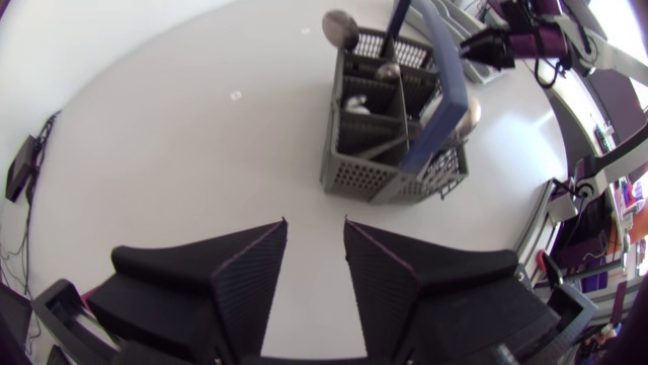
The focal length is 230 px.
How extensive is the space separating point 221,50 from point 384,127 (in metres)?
0.386

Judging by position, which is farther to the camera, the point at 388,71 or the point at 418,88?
the point at 418,88

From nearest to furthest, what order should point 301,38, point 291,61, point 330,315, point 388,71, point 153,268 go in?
point 153,268 < point 330,315 < point 388,71 < point 291,61 < point 301,38

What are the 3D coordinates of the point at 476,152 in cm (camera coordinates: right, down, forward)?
(30.5, -2.4, 35.5)

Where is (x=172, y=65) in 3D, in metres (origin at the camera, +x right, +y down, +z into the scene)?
(-0.314, -0.221, 0.403)

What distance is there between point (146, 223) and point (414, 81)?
447 mm

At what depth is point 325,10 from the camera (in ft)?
1.664

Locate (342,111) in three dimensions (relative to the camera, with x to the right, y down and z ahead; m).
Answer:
(0.031, -0.060, 0.245)

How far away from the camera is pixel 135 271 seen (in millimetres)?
38

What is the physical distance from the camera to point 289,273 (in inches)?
10.37

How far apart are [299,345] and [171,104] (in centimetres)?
44.0

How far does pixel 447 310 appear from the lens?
0.115 ft

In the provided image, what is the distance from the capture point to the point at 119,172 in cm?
29.8

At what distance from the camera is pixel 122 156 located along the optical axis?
1.020 feet

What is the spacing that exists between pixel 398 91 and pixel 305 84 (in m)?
0.178

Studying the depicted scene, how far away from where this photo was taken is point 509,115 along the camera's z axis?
1.353 ft

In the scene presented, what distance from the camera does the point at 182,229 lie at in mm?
274

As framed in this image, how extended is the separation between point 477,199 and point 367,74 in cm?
27.5

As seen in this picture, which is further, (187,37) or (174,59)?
(187,37)

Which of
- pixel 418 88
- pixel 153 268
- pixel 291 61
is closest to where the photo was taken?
pixel 153 268

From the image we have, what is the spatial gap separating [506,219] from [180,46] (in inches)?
31.09

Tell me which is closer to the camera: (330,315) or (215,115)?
(330,315)

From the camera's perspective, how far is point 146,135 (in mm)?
330
